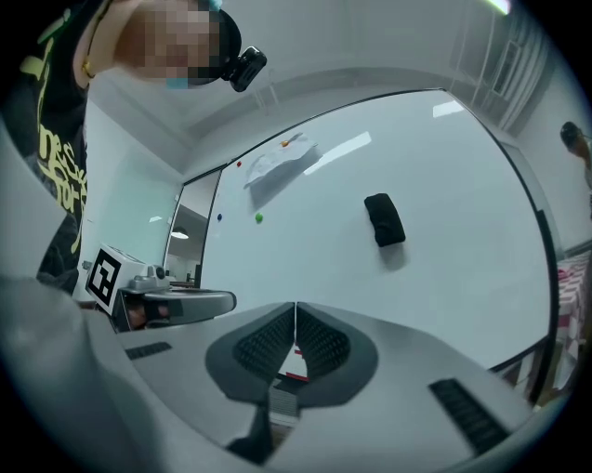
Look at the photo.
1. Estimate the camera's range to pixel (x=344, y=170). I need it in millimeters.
343 millimeters
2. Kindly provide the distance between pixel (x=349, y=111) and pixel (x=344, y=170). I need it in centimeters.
31.3 centimeters
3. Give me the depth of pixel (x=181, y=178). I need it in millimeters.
1592 millimeters
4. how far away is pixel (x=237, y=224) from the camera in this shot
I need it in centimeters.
48.1 centimeters
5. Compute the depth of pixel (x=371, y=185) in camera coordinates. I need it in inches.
11.7 inches
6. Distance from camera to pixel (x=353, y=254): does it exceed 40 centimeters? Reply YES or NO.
NO
